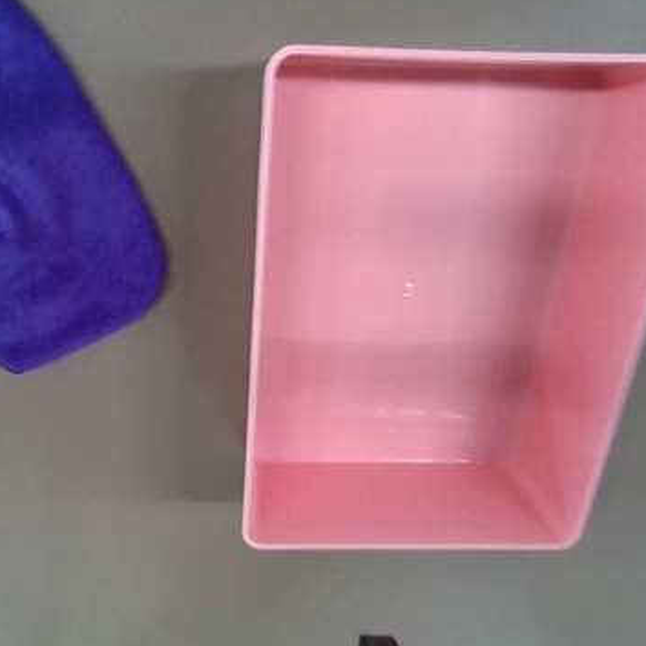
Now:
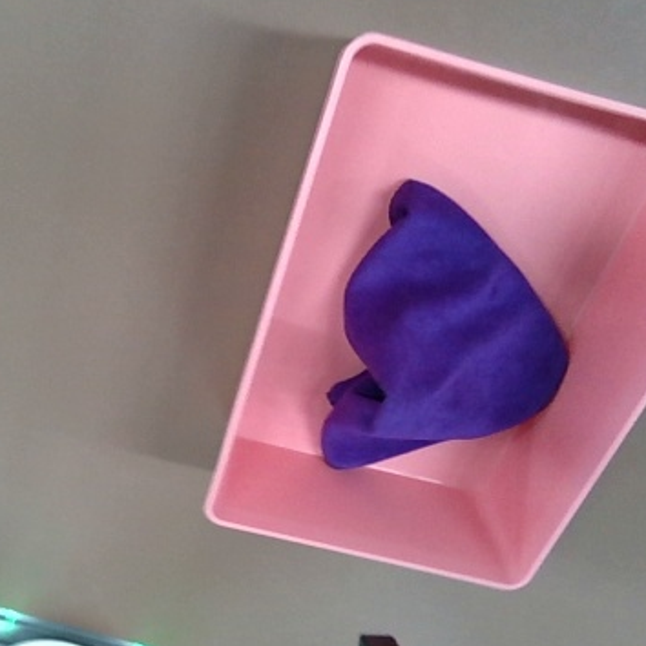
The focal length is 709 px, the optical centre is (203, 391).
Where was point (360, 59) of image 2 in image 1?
[285, 73]
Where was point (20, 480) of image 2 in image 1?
[60, 555]
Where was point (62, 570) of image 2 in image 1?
[120, 635]
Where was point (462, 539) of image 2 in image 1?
[503, 511]
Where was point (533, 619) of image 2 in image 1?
[598, 578]
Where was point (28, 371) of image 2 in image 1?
[43, 446]
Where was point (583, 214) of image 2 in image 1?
[534, 171]
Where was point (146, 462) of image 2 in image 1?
[177, 508]
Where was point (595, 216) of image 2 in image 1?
[547, 170]
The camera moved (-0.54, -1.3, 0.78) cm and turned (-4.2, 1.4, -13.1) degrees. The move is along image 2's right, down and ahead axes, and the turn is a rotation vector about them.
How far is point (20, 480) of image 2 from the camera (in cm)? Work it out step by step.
Match in image 1: (60, 555)
Lens distortion: small
Without the rotation = (60, 555) rotated by (4.2, -1.4, 13.1) degrees = (16, 464)
Shift in y = 464 - 480 = -16 px
Pixels from centre = 464 - 391 = 73 px
Depth = (focal length · move down - pixels from centre · move ahead) / shift = (709 · (-1.3) - 73 · 0.78) / (-16) = (-921.7 - 56.94) / (-16) = -978.64 / (-16) = 61.2 cm
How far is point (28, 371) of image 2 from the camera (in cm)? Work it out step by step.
Match in image 1: (43, 446)
Lens distortion: small
Without the rotation = (43, 446) rotated by (4.2, -1.4, 13.1) degrees = (23, 355)
Shift in y = 355 - 371 = -16 px
Pixels from centre = 355 - 391 = -36 px
Depth = (focal length · move down - pixels from centre · move ahead) / shift = (709 · (-1.3) - (-36) · 0.78) / (-16) = (-921.7 - (-28.08)) / (-16) = -893.62 / (-16) = 55.9 cm
